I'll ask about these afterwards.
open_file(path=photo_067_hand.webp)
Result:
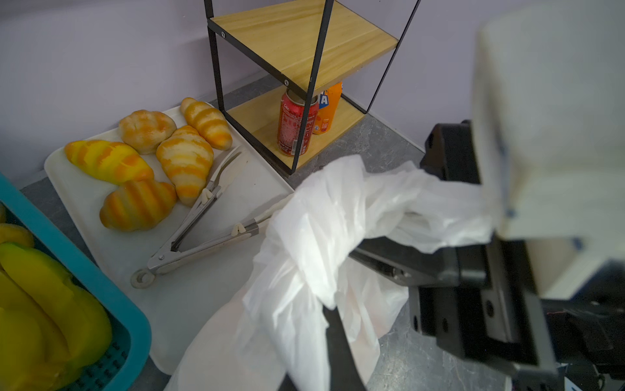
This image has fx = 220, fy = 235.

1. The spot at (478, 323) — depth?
~9.4 centimetres
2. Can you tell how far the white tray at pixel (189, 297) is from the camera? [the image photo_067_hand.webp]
~28.6 centimetres
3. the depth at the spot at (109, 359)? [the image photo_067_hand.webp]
~23.4 centimetres
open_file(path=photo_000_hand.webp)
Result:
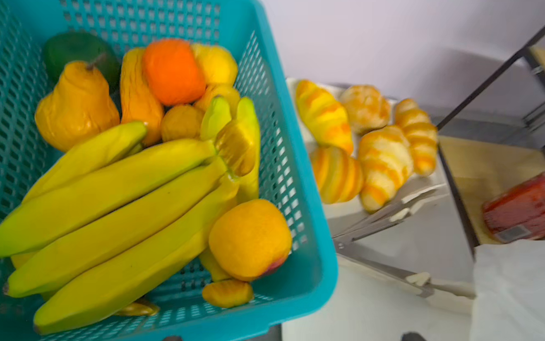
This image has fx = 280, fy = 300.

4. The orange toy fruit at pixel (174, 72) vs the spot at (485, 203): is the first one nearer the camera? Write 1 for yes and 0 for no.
1
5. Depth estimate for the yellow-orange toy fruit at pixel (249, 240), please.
~21.3 centimetres
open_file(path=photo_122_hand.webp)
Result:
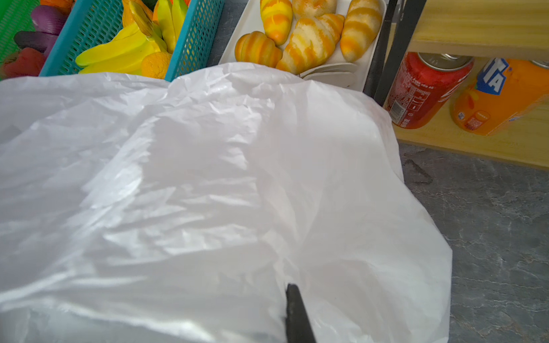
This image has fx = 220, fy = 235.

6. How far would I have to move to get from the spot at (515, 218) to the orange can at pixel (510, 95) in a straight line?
~14.9 centimetres
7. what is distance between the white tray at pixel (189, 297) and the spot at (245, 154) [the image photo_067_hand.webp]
~23.8 centimetres
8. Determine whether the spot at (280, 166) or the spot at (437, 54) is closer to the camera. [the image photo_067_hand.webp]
the spot at (280, 166)
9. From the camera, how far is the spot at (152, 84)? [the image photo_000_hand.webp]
~31.4 centimetres
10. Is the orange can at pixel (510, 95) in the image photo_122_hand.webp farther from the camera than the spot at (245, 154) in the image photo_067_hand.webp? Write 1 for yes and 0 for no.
0
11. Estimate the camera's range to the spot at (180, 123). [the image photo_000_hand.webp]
~30.4 centimetres
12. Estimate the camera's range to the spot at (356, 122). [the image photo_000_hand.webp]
~41.0 centimetres
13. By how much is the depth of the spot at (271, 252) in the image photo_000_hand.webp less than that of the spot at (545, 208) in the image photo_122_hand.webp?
4.7 centimetres
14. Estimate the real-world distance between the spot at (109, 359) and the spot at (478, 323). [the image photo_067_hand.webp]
~34.2 centimetres
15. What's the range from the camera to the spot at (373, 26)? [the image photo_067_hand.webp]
~45.2 centimetres
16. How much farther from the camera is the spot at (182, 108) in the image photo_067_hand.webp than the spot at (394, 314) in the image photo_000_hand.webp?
12.4 centimetres
